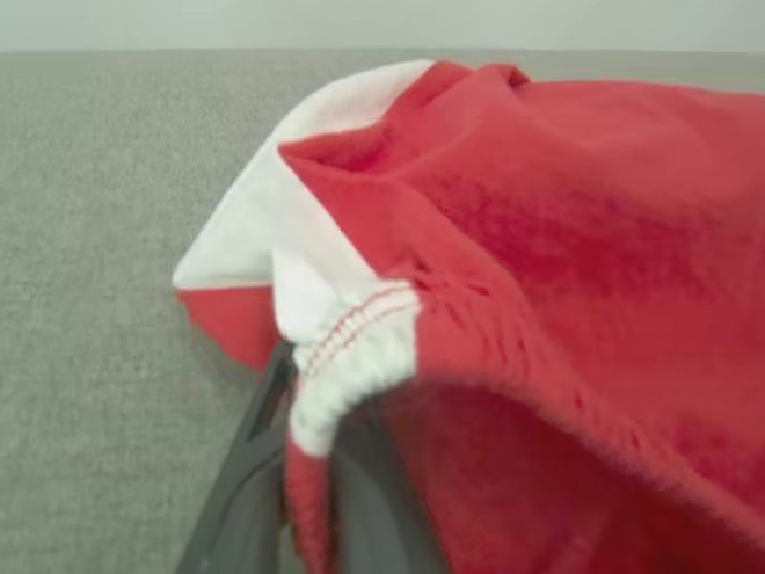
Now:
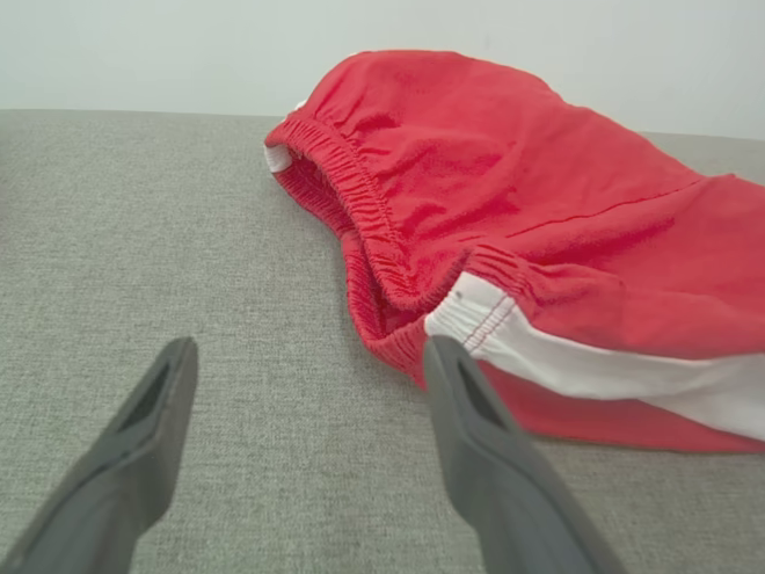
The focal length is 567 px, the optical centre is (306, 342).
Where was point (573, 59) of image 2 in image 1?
out of view
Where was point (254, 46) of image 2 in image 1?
out of view
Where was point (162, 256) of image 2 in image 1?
out of view
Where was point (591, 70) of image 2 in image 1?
out of view
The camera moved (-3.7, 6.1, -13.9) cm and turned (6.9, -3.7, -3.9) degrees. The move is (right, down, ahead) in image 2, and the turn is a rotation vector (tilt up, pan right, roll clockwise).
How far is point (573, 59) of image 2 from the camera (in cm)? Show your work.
Match in image 1: out of view, so can't triangulate
Estimated depth ≈ 58.0 cm
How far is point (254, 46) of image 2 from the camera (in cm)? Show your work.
Match in image 1: out of view, so can't triangulate
Estimated depth ≈ 56.0 cm
